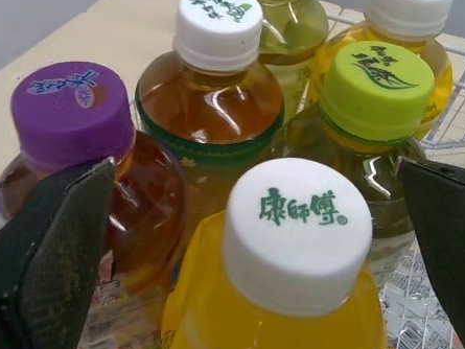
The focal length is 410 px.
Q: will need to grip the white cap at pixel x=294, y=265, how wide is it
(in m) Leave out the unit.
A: 0.027
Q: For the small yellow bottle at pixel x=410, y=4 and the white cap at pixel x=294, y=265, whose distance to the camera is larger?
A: small yellow bottle
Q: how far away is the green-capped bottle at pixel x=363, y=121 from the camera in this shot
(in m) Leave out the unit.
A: 0.128
